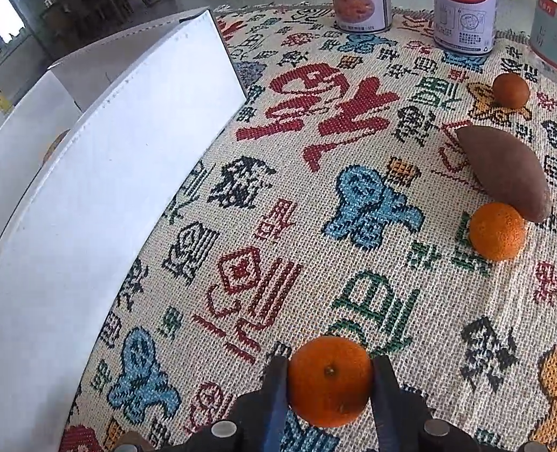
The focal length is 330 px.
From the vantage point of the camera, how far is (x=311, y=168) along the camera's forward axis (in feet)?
0.716

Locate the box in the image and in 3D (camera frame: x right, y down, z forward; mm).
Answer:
(81,207), at (-119, -16, 176)

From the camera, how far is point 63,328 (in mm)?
176

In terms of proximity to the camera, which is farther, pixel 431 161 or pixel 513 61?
pixel 513 61

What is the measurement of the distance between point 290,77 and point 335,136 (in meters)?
0.100

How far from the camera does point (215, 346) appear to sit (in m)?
0.172

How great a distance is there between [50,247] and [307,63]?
10.37 inches

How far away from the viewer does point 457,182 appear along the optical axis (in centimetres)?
18.2

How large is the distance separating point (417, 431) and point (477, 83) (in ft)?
0.901

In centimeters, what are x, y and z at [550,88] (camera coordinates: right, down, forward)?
(23.6, -14.1, 20.9)

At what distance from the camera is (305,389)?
0.097 meters

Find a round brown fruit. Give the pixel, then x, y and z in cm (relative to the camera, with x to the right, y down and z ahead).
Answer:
[510, 90], at (16.6, -11.2, 19.1)

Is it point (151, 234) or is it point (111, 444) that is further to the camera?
point (151, 234)

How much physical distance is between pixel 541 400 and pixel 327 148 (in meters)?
0.201

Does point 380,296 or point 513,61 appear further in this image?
point 513,61

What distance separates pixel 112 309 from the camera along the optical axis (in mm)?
210

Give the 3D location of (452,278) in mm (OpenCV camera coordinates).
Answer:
(89, 25, 153)

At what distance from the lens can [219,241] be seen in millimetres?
208

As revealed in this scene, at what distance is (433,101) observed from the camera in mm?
226
